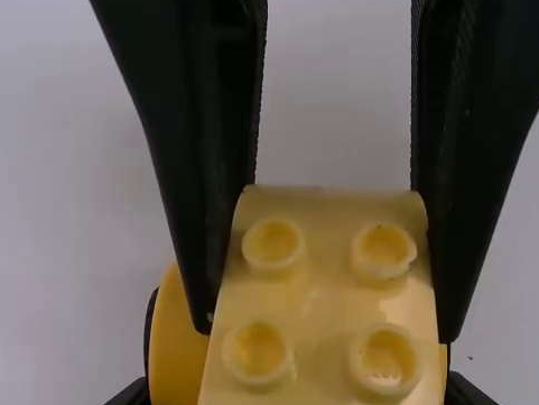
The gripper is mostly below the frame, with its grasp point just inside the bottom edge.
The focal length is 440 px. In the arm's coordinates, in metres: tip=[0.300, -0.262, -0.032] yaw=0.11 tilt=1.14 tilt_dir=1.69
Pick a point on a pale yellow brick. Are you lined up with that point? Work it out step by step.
Pale yellow brick: at (319, 306)
Where the gripper would land if lowered straight down: (297, 401)
Gap right in the image ≈ 0.005 m
Gap up in the image ≈ 0.000 m
Image right, in the arm's axes = (cos(yaw), sin(yaw)) = (cos(0.11), sin(0.11)) = (0.994, 0.110)
Image up, in the arm's axes = (-sin(yaw), cos(yaw)) = (-0.110, 0.994)
Move = gap right · image right + gap up · image up = 0.005 · (0.994, 0.110) + 0.000 · (-0.110, 0.994) = (0.005, 0.001) m
Goal = tip + move = (0.300, -0.262) + (0.005, 0.001) = (0.305, -0.261) m
Distance to move = √(0.005² + 0.001²) = 0.005 m
Lined up (within 0.02 m)? 0.005 < 0.02, so yes
